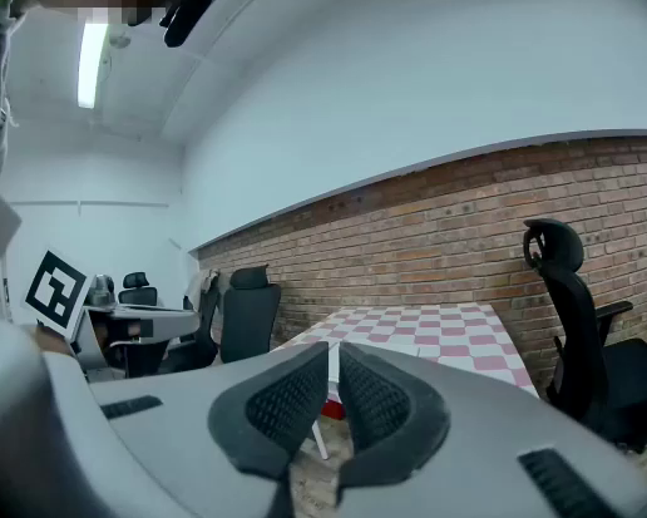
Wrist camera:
The depth of the surface at (172, 240) is 230.2 centimeters.
When the surface at (379, 354) and the surface at (391, 114) are compared by camera distance, the farther is the surface at (391, 114).
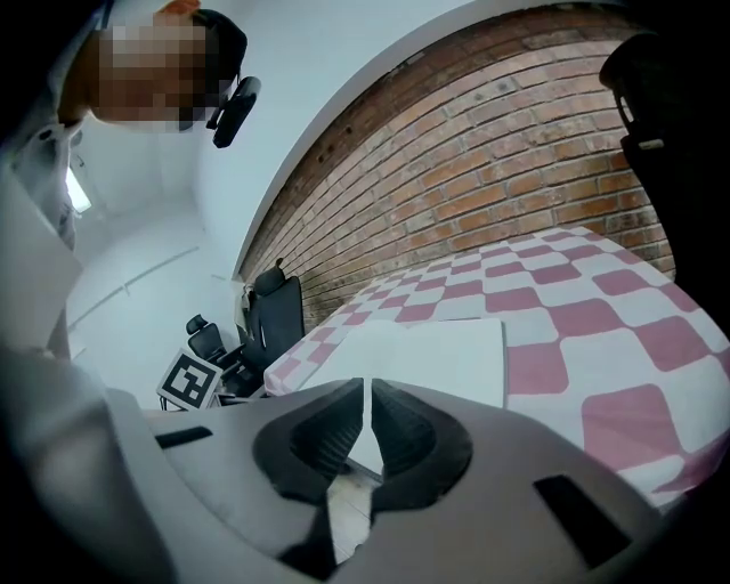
The depth of the surface at (390, 412) is 8.1 centimeters.
When the surface at (319, 280) and the surface at (217, 273) are compared by camera distance, the farther is the surface at (217, 273).
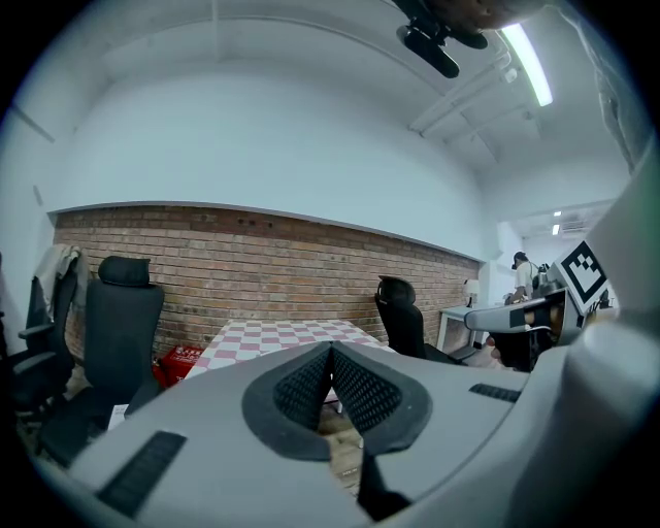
The depth of the surface at (243, 196) is 78.6 centimeters.
When the surface at (372, 305) and the surface at (468, 229) are compared by camera distance, the farther is the surface at (468, 229).
